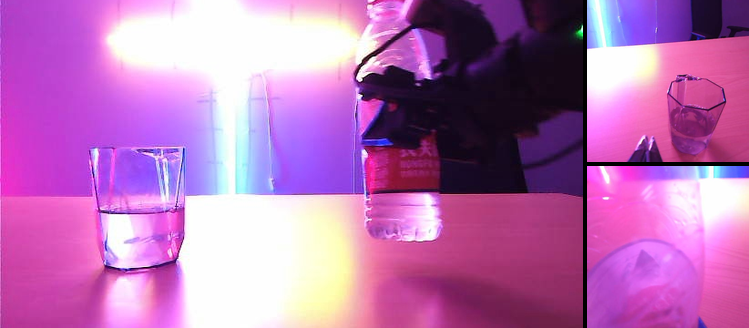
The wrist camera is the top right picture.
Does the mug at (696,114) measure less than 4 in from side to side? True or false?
True
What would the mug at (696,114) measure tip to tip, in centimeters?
Approximately 12.2 cm
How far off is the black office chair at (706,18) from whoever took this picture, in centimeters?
Approximately 163.9 cm
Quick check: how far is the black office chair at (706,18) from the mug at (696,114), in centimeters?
Approximately 166.6 cm
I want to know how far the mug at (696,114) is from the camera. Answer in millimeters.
Approximately 188 mm
